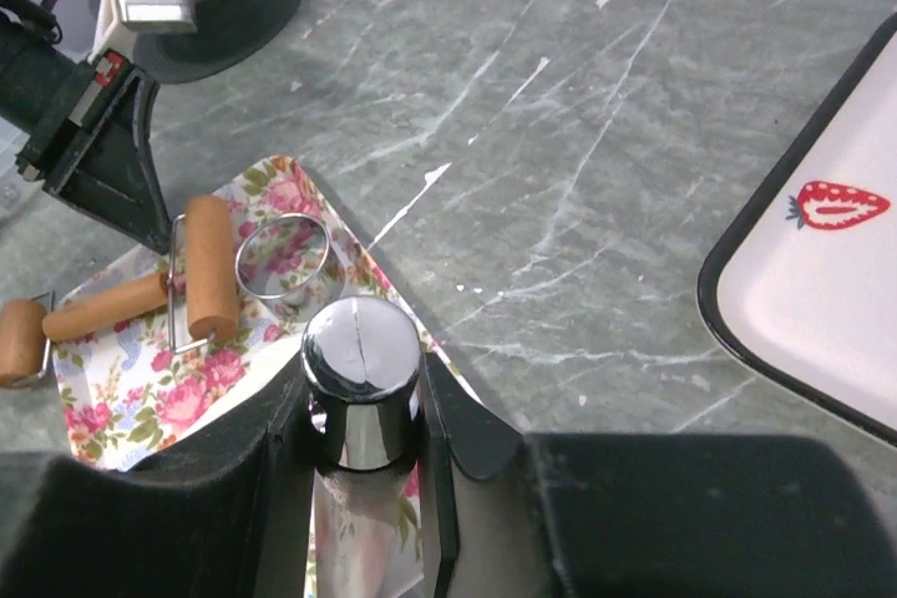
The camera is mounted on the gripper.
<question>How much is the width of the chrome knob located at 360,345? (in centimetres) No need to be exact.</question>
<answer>2 centimetres</answer>
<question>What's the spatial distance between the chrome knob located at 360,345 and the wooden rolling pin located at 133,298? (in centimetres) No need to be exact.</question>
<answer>30 centimetres</answer>
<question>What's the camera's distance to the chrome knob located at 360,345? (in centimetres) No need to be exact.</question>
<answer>10 centimetres</answer>
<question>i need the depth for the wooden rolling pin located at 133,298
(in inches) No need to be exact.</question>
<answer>14 inches</answer>
